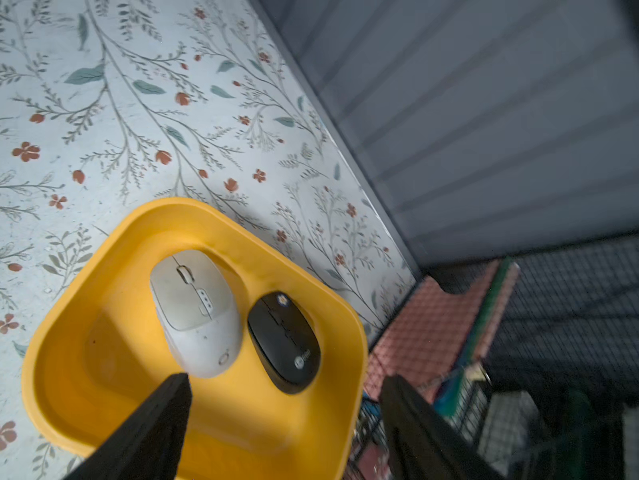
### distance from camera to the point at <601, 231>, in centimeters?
About 31.4cm.

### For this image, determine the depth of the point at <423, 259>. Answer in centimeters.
About 45.8cm.

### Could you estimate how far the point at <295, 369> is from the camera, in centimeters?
About 25.8cm.

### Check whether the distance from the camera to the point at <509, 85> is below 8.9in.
No.

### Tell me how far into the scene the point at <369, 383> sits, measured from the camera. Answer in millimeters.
About 317mm.

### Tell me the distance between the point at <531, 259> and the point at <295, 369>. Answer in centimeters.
About 31.1cm.

